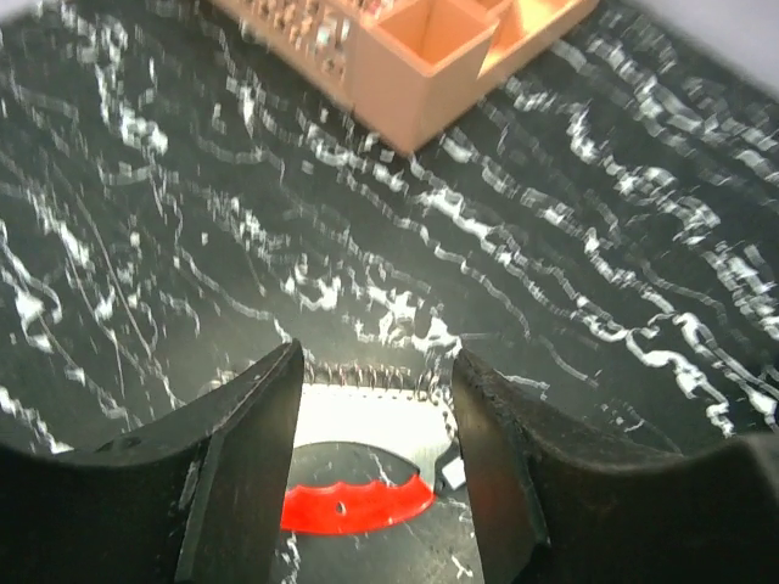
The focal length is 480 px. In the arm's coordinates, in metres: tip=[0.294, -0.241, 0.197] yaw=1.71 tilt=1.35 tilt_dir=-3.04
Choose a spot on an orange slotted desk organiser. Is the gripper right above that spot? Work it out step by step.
Orange slotted desk organiser: at (407, 66)
Spot straight below the gripper: (334, 449)
Error right in the image ≈ 0.033 m
Error up in the image ≈ 0.252 m
Image right, in the arm's axes = (cos(yaw), sin(yaw)) = (cos(1.71), sin(1.71)) = (-0.139, 0.990)
Image up, in the arm's axes = (-sin(yaw), cos(yaw)) = (-0.990, -0.139)
Move = error right · image right + error up · image up = 0.033 · (-0.139, 0.990) + 0.252 · (-0.990, -0.139) = (-0.254, -0.002) m
New position = tip + move = (0.294, -0.241) + (-0.254, -0.002) = (0.040, -0.243) m
Length of the move = √((-0.254)² + (-0.002)²) = 0.254 m
Lined up (within 0.02 m)? 0.254 ≥ 0.02, so no
